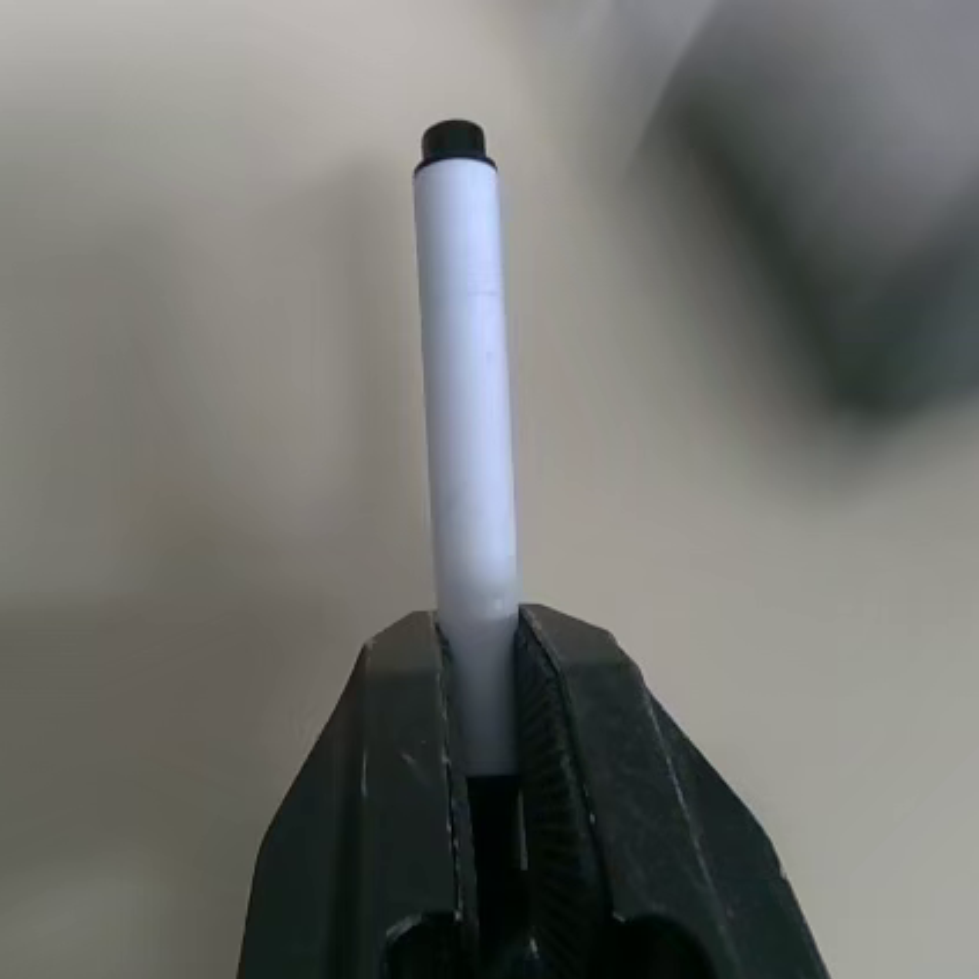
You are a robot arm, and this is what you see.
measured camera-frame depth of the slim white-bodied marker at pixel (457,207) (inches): 4
